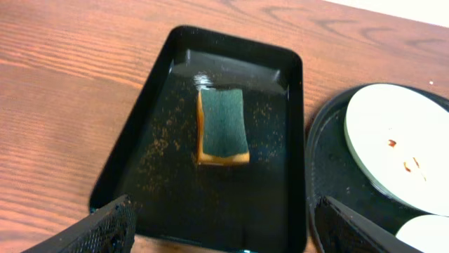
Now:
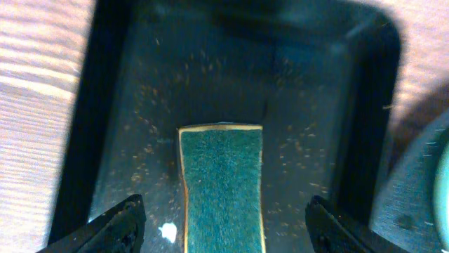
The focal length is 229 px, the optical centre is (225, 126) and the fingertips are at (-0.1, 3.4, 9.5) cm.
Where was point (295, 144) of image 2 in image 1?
[261, 111]
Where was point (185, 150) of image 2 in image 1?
[203, 94]
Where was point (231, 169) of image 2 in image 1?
[227, 105]
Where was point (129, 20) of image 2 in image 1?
[174, 54]
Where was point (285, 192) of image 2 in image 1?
[259, 135]
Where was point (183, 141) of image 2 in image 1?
[202, 92]
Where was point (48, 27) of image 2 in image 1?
[130, 57]
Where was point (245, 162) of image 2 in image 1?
[234, 102]
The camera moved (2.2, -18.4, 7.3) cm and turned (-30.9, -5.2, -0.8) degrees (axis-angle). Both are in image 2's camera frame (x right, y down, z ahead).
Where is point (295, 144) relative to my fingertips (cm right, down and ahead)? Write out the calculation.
Same point in image 1: (261, 111)
Lens distortion: small
Without the rotation = (261, 111) rotated by (30.9, 5.2, 0.8) degrees = (295, -34)
Parallax in y = -34 - 144 = -178 px
Pixels from centre = -34 - 126 = -160 px
Depth = (focal length * move down - pixels from centre * move ahead) / parallax = (229 * (-18.4) - (-160) * 7.3) / (-178) = (-4213.6 - (-1168)) / (-178) = -3045.6 / (-178) = 17.1 cm
Right of the camera = (x - centre x) * depth / focal length = (295 - 225) * 17.1 / 229 = 5.2 cm
Down from the camera = (y - centre y) * depth / focal length = (144 - 126) * 17.1 / 229 = 1.3 cm
Offset = (right, down, depth) - fingertips = (5.2, 1.3, 17.1) - (-0.1, 3.4, 9.5) = (5.3, -2.1, 7.6) cm
Between the fingers? no
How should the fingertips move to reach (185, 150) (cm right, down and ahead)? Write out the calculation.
Same point in image 1: (203, 94)
Lens distortion: small
Without the rotation = (203, 94) rotated by (30.9, 5.2, 0.8) degrees = (223, -58)
Parallax in y = -58 - 150 = -208 px
Pixels from centre = -58 - 126 = -184 px
Depth = (focal length * move down - pixels from centre * move ahead) / parallax = (229 * (-18.4) - (-184) * 7.3) / (-208) = (-4213.6 - (-1343.2)) / (-208) = -2870.4 / (-208) = 13.8 cm
Right of the camera = (x - centre x) * depth / focal length = (185 - 225) * 13.8 / 229 = -2.4 cm
Down from the camera = (y - centre y) * depth / focal length = (150 - 126) * 13.8 / 229 = 1.4 cm
Offset = (right, down, depth) - fingertips = (-2.4, 1.4, 13.8) - (-0.1, 3.4, 9.5) = (-2.3, -2.0, 4.3) cm
Between the fingers? no
